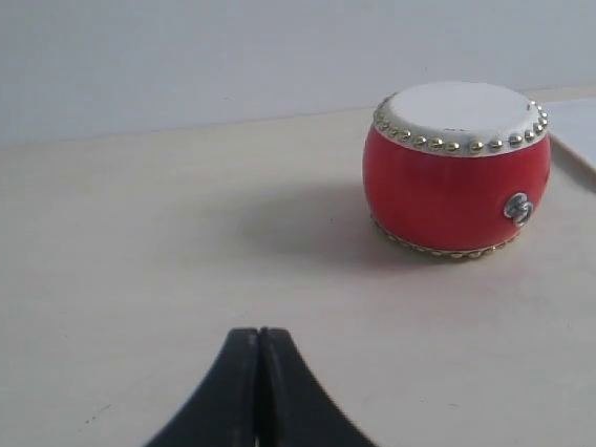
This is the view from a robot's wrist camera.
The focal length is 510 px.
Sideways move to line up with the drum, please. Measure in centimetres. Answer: 13.0 to the right
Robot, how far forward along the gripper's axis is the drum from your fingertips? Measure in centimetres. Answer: 23.8
